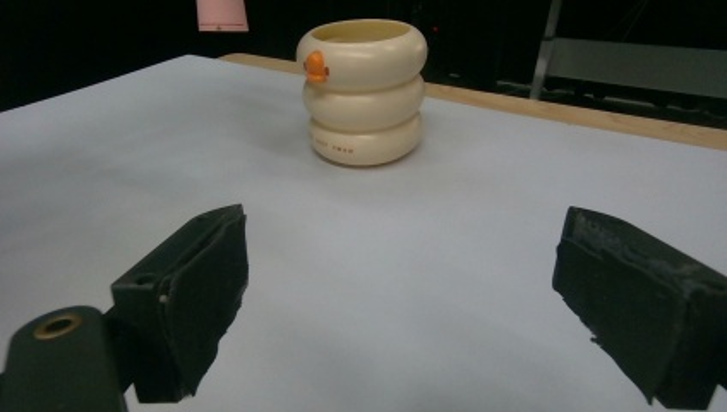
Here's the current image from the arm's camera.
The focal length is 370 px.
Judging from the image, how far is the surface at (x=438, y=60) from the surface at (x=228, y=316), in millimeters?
1990

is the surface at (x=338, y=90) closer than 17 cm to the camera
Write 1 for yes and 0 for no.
0

